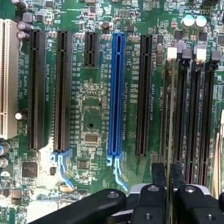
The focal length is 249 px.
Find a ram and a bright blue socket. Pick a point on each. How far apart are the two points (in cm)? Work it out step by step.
Ram: at (170, 111), depth ~ 17.8 cm
Bright blue socket: at (115, 94), depth ~ 18.4 cm
Gap in the image plane ~ 4.2 cm
Depth gap = 18.4 - 17.8 = 0.6 cm
Straight-line distance = sqrt(gap in the image plane**2 + depth gap**2) = sqrt(4.2**2 + 0.6**2) = 4.2 cm
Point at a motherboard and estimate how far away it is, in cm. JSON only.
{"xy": [90, 135], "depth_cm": 19.0}
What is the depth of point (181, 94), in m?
0.186
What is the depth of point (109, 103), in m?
0.187
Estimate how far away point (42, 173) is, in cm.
19.1
